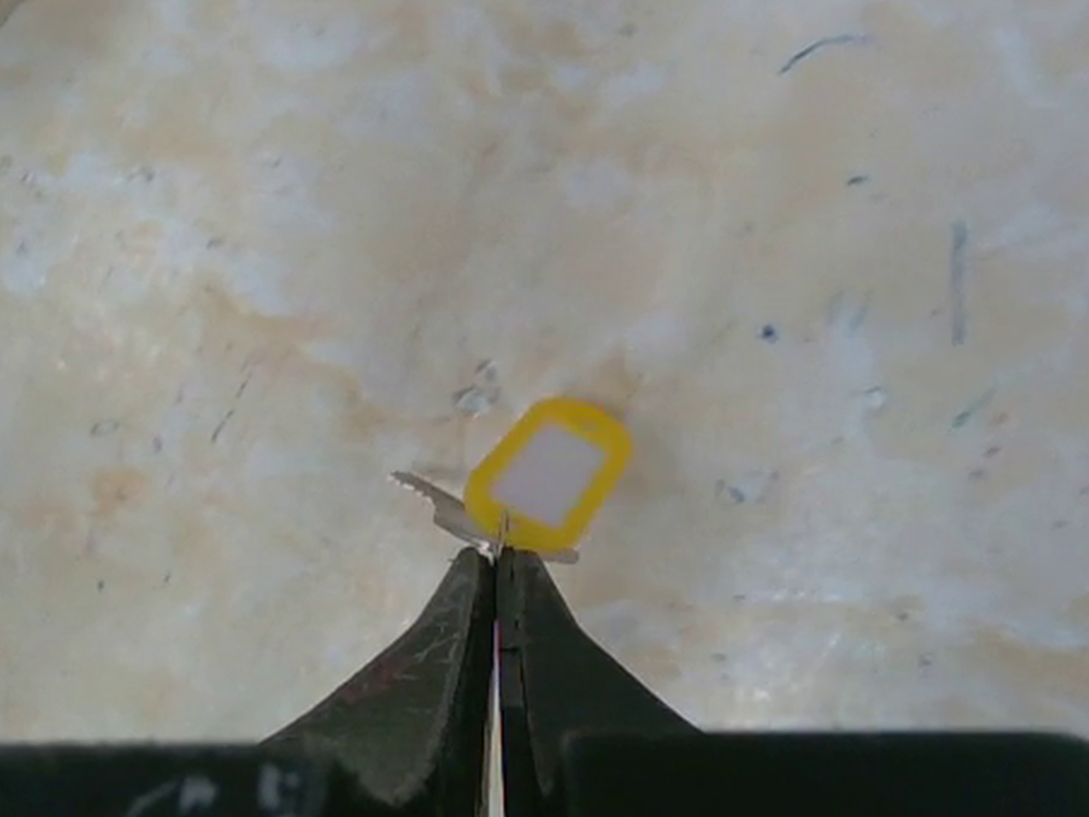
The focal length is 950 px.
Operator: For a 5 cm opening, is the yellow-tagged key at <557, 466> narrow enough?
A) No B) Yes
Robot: B
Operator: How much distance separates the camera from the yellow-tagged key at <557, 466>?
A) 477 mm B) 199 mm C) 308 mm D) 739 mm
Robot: B
